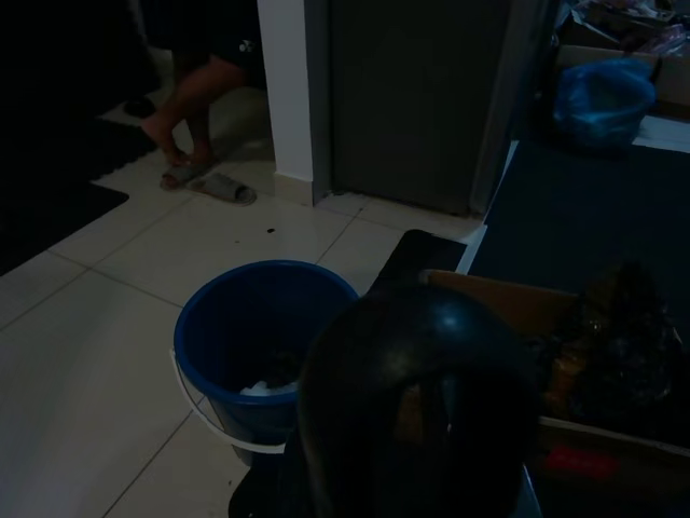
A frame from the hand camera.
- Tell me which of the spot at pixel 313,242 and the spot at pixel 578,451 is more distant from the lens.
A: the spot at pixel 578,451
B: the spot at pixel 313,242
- B
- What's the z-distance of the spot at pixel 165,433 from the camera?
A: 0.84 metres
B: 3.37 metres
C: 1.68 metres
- A
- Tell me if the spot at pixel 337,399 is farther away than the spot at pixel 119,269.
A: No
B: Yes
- A
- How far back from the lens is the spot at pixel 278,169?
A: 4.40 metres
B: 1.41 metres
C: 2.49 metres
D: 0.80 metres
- B
